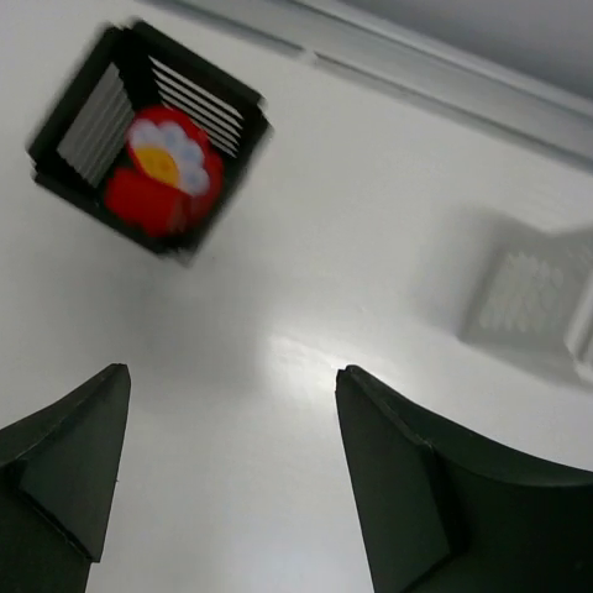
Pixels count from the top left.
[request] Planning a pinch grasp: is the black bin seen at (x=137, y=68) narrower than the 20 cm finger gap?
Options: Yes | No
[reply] Yes
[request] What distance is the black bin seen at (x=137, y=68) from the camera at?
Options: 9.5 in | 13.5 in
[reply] 9.5 in
